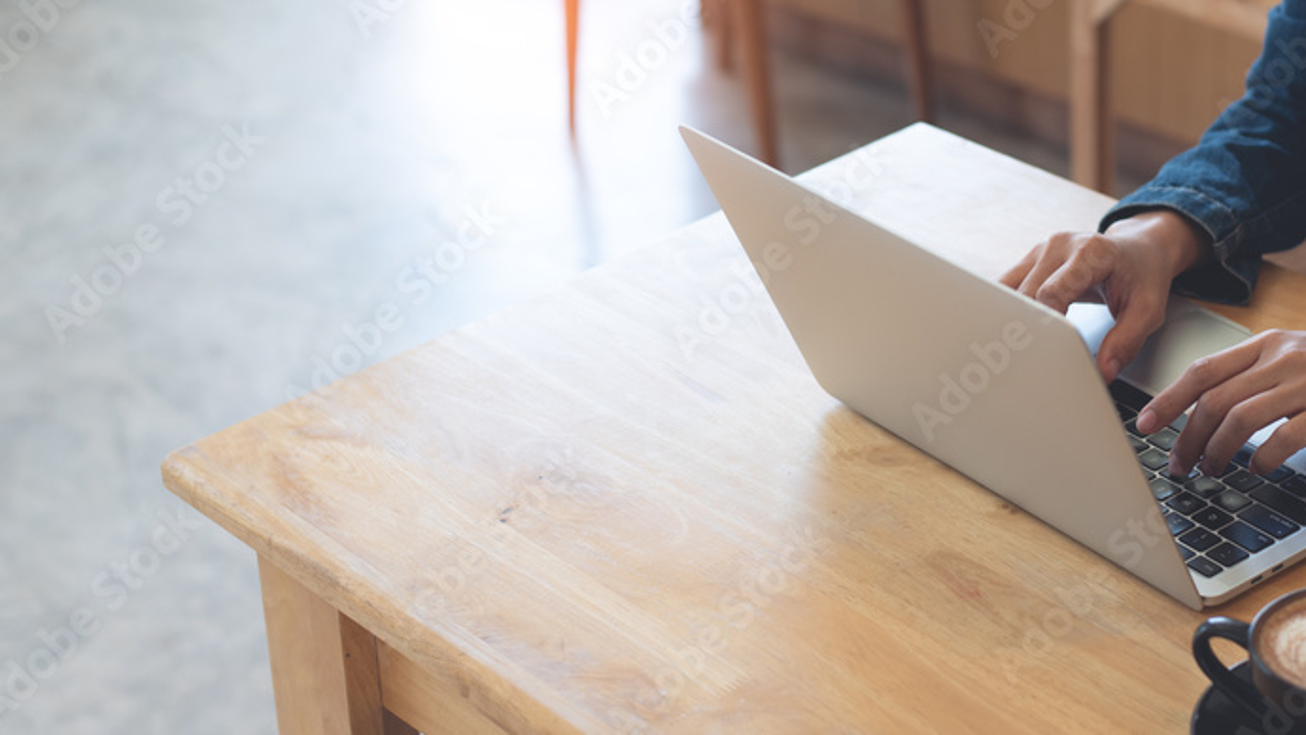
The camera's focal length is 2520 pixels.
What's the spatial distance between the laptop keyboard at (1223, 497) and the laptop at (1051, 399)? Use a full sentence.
Taking depth into account, the laptop keyboard at (1223, 497) and the laptop at (1051, 399) are 0.5 feet apart.
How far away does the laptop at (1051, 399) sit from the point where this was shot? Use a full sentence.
The laptop at (1051, 399) appears at a camera distance of 4.0 feet.
